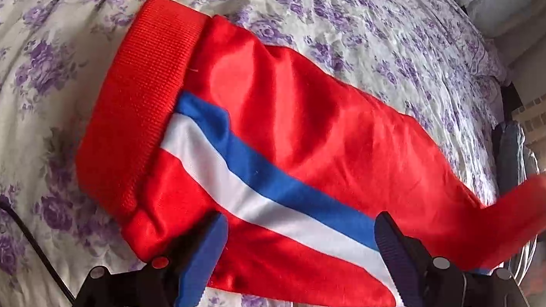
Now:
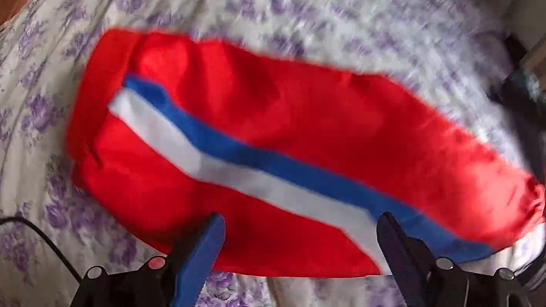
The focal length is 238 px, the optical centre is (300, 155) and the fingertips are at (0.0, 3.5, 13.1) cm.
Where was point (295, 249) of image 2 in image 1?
[322, 282]
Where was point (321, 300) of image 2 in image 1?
out of view
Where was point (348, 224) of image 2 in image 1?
[369, 265]
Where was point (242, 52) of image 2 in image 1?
[309, 61]
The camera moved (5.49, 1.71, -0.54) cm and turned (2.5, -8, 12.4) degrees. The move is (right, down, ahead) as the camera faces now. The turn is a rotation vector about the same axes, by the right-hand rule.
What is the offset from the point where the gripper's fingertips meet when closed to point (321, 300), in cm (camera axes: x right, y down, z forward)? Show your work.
Same point in image 1: out of view, so can't triangulate
Estimated depth ≈ 13.7 cm
Right of the camera ≈ 1.4 cm
Down from the camera ≈ 9.7 cm
Offset = (right, down, depth) − fingertips = (1.4, 9.7, 13.7) − (0.0, 3.5, 13.1) = (1.4, 6.2, 0.6) cm
Between the fingers? no
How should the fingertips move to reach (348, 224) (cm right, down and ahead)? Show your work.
Same point in image 1: (369, 265)
Lens distortion: too large to triangulate
Estimated depth ≈ 15.5 cm
Right of the camera ≈ 3.3 cm
Down from the camera ≈ 4.7 cm
Offset = (right, down, depth) − fingertips = (3.3, 4.7, 15.5) − (0.0, 3.5, 13.1) = (3.3, 1.2, 2.4) cm
Between the fingers? no
